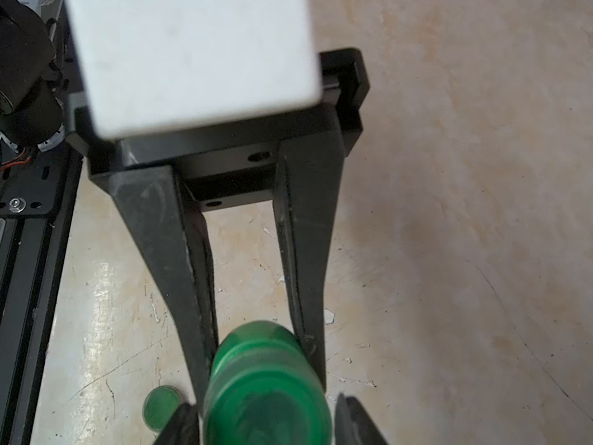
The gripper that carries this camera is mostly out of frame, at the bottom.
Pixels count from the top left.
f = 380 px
For a straight-on approach to the green jar at pixel (265, 402), shift the end effector 0.1 centimeters left and 0.5 centimeters up.
The lid at pixel (164, 399) is located 26.6 centimeters from the end effector's fingertips.
